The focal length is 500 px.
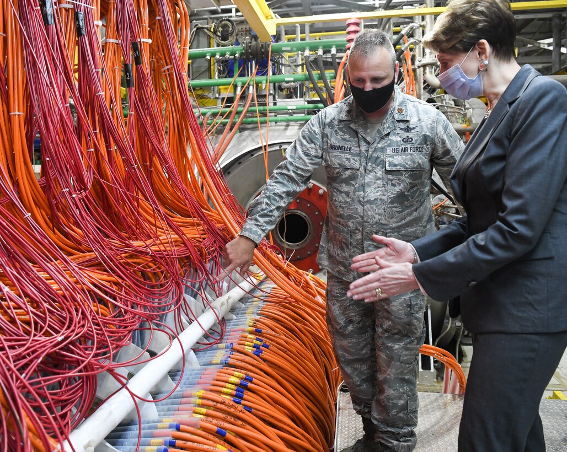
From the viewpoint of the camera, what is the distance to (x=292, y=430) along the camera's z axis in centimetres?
175

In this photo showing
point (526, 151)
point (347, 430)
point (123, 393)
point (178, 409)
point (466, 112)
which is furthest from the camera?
point (466, 112)

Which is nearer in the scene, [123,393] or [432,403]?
[123,393]

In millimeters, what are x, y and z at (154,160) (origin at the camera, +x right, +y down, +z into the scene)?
(-588, -298, 2283)

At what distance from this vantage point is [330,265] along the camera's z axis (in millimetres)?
1996

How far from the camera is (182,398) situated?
5.62ft

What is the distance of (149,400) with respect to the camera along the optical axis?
1.50 meters

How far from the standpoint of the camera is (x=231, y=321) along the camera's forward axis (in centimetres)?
242

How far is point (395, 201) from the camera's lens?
6.06 feet

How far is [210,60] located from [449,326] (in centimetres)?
276

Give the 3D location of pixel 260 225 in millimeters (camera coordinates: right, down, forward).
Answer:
(-82, -1, 1789)

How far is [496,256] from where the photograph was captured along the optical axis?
115 cm

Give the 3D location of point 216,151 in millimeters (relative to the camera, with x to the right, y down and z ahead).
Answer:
(-485, -541, 3617)

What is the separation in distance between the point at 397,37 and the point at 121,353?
2.84m

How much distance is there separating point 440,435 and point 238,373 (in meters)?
0.85

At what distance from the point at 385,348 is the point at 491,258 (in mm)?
816

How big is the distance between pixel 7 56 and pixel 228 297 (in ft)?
4.29

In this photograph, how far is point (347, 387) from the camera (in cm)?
227

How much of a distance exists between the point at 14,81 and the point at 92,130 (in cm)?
34

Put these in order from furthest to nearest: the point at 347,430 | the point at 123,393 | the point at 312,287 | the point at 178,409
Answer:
the point at 312,287 > the point at 347,430 > the point at 178,409 > the point at 123,393

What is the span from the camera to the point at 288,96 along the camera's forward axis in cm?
478

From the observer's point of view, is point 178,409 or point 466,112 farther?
point 466,112
